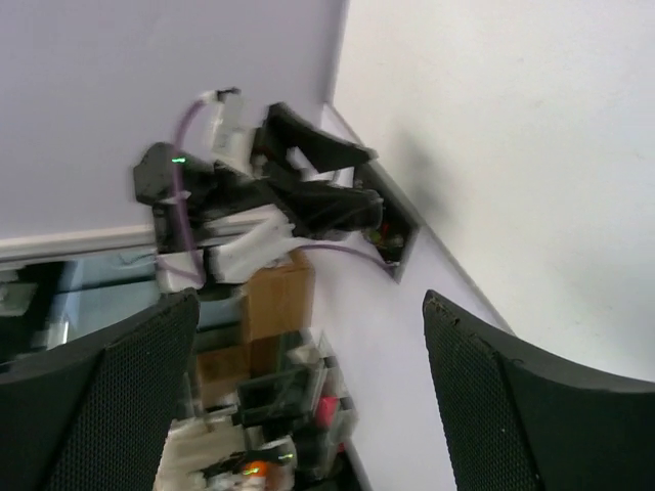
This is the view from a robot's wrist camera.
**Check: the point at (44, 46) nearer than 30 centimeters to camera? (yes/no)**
no

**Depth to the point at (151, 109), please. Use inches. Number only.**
28.6

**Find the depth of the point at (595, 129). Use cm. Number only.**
30.9

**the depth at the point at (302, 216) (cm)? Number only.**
42.7

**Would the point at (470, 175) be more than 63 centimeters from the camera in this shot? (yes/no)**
no

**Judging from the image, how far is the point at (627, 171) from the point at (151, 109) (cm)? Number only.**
72.3

